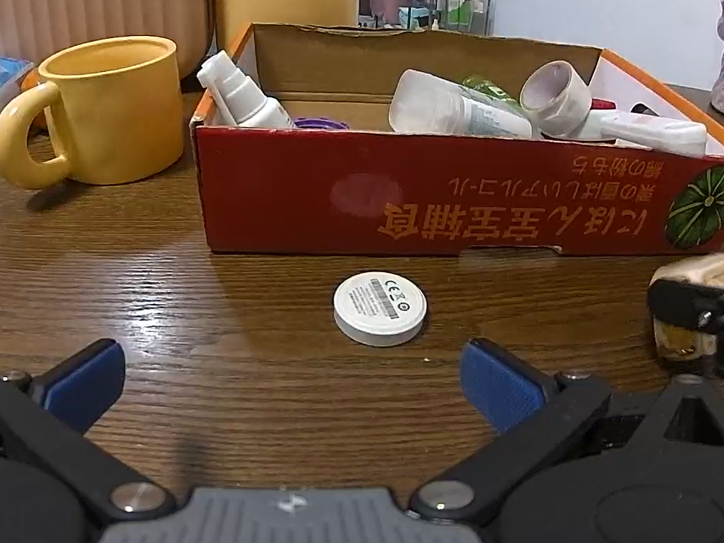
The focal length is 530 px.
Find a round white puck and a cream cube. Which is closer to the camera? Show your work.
Round white puck: pixel (379, 308), depth ~ 22.0 cm
Cream cube: pixel (710, 269), depth ~ 17.1 cm
Depths: 17.1 < 22.0
Answer: cream cube
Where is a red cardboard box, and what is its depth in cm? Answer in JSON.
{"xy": [438, 202], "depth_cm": 24.2}
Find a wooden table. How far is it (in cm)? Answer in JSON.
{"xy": [15, 273], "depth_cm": 25.0}
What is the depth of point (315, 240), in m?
0.258
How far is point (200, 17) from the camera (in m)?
0.441
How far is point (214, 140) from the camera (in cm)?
22.8
